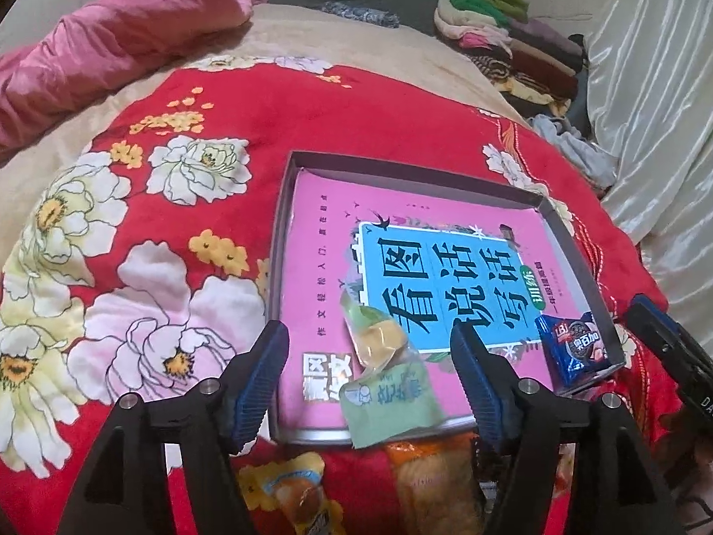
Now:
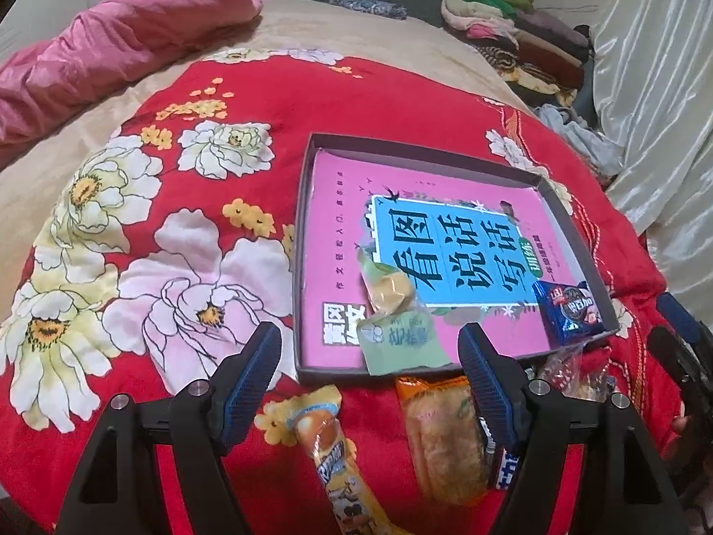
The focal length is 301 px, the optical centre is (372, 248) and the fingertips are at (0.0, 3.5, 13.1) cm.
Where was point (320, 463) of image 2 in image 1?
out of view
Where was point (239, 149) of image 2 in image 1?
[212, 169]
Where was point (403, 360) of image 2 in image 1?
[394, 423]
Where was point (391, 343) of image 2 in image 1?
[380, 402]
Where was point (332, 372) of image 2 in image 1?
[312, 443]
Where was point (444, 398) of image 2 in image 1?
[440, 464]
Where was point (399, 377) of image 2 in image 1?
[389, 443]
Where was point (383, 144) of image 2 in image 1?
[371, 163]
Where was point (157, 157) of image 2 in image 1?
[125, 177]
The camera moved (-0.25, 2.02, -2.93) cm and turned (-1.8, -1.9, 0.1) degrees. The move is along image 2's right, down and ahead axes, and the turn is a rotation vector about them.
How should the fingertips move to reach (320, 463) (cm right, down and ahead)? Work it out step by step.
Match in image 1: out of view, so can't triangulate
Depth by eye ≈ 12.0 cm
Right of the camera ≈ -2.6 cm
Down from the camera ≈ 10.7 cm
Offset = (right, down, depth) - fingertips = (-2.6, 10.7, 12.0) - (0.0, 3.5, 13.1) = (-2.6, 7.2, -1.1) cm
Is that point where the fingertips would close? no
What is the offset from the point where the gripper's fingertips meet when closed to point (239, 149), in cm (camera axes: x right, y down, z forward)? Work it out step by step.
Match in image 1: (212, 169)
Lens distortion: too large to triangulate
Depth by eye ≈ 26.0 cm
Right of the camera ≈ -12.9 cm
Down from the camera ≈ -9.6 cm
Offset = (right, down, depth) - fingertips = (-12.9, -9.6, 26.0) - (0.0, 3.5, 13.1) = (-12.9, -13.1, 12.9) cm
Is that point where the fingertips would close? no
